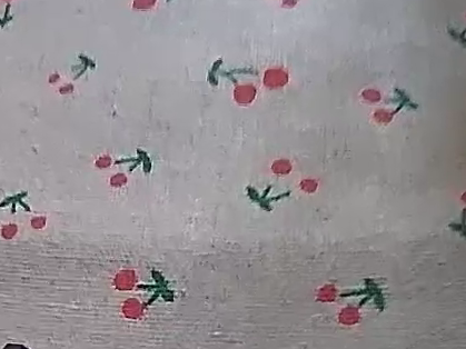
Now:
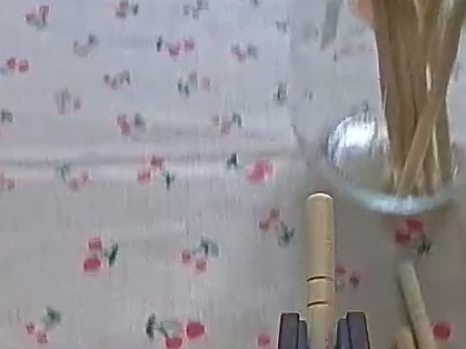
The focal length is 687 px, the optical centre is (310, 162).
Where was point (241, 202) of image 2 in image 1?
out of view
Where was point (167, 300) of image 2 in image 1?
[240, 40]
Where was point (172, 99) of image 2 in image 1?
out of view
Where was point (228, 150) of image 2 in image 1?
out of view
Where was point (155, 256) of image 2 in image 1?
out of view
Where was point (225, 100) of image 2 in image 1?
out of view
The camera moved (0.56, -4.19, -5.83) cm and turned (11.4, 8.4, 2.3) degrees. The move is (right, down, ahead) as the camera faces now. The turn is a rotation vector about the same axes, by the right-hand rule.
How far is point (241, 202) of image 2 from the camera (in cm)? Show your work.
Same point in image 1: out of view, so can't triangulate
Estimated depth: about 25.6 cm
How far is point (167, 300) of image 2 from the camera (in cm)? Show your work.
Same point in image 1: (240, 40)
Lens distortion: too large to triangulate
Estimated depth: about 22.5 cm
